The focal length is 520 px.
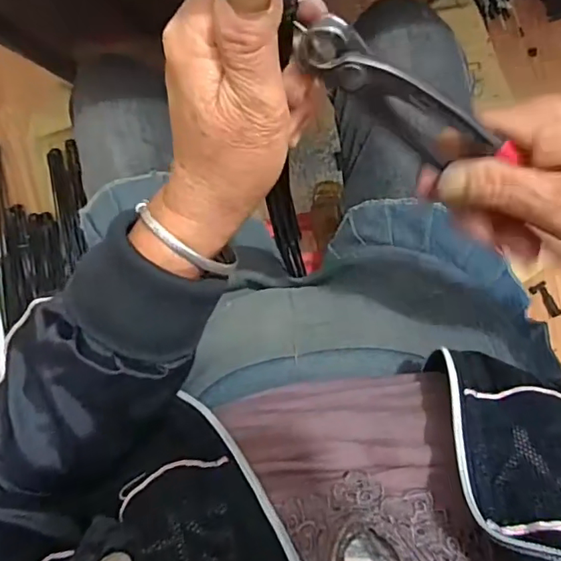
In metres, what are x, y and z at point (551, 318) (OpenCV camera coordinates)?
(0.627, 0.088, 1.145)

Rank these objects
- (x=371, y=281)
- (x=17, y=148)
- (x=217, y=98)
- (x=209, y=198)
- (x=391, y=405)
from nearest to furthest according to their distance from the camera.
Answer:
(x=217, y=98) < (x=209, y=198) < (x=391, y=405) < (x=371, y=281) < (x=17, y=148)

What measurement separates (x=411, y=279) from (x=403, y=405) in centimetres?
18.9

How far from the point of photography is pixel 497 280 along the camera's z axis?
0.457m

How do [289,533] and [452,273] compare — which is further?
[452,273]

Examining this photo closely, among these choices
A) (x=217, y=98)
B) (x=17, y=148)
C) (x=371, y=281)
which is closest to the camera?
(x=217, y=98)

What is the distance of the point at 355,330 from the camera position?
0.367 m

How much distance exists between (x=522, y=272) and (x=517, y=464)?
3.349ft

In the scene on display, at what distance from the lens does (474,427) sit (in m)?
0.228

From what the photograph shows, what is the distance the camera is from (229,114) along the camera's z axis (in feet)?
0.691

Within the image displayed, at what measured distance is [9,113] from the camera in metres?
1.100

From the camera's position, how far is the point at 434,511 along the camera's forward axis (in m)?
0.221

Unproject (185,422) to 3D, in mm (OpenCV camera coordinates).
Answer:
(-46, 71, 282)

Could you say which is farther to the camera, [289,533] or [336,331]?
[336,331]

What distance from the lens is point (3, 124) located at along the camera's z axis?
1.101m

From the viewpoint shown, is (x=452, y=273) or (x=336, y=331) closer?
(x=336, y=331)

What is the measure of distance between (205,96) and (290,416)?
162 millimetres

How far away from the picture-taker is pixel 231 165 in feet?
0.737

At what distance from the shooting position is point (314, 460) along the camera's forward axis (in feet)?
0.820

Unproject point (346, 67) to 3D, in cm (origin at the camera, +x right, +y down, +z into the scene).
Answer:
(2.9, -9.1, 21.4)

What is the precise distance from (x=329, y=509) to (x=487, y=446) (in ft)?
0.233

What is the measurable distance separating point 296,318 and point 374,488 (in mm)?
177

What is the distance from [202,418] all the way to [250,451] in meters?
0.040
